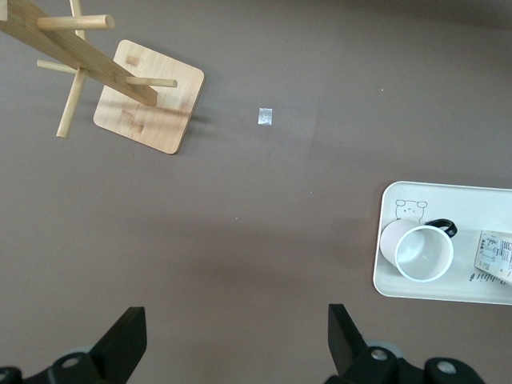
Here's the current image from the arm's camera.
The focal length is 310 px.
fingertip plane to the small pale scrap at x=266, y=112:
0.412 m
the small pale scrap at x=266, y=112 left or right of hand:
Right
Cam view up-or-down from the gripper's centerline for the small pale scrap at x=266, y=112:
Up
